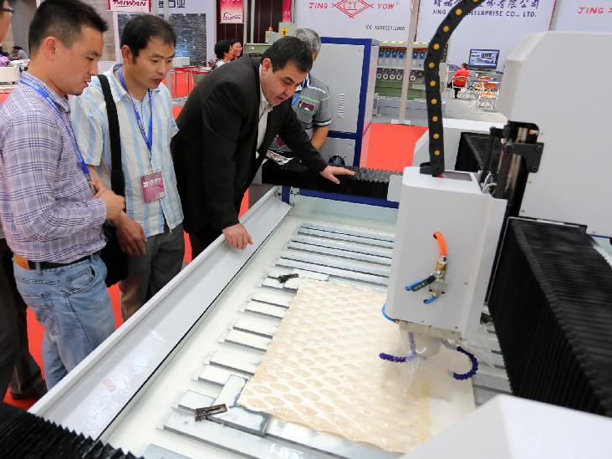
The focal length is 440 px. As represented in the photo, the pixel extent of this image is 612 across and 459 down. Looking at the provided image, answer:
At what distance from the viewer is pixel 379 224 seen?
90.1 inches

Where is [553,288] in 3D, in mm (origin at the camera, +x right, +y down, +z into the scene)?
(414, 98, 742)

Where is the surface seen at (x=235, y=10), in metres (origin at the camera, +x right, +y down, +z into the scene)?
(-1.57, -4.86, 9.82)

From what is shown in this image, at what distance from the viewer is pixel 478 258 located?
1057 millimetres

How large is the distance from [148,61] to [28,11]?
15.9 meters

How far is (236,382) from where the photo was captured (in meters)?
1.17

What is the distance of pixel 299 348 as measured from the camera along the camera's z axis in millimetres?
1333

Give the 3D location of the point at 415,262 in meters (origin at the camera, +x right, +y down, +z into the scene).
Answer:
(0.28, 0.08, 1.12)

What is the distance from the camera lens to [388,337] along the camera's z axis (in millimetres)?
1435

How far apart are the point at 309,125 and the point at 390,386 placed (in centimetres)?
211

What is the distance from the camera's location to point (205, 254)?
1587mm

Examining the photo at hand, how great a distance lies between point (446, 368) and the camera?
1.31m

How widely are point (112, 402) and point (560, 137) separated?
1139 mm

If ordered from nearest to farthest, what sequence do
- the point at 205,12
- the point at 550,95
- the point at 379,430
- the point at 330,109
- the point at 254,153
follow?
the point at 550,95, the point at 379,430, the point at 254,153, the point at 330,109, the point at 205,12

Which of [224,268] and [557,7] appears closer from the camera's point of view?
[224,268]

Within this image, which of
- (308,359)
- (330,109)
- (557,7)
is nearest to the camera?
(308,359)

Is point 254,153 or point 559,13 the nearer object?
point 254,153

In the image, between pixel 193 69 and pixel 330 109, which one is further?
pixel 193 69

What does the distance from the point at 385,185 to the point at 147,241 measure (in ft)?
3.71

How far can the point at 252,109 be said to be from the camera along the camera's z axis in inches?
73.9

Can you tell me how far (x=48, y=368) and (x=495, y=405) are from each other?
1486 mm

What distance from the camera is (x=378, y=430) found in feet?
3.52

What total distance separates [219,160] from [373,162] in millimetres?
4162
